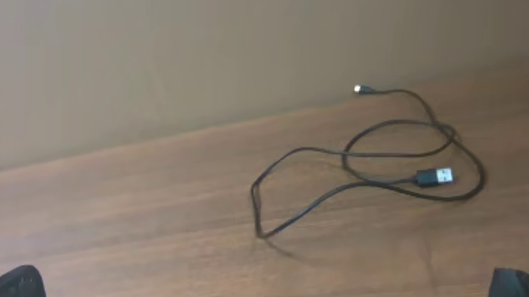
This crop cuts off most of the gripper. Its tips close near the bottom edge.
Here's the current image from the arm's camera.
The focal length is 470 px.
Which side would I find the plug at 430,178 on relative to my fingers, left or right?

Right

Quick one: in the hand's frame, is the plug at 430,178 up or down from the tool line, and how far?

150 mm down

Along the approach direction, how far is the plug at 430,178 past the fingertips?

289 mm

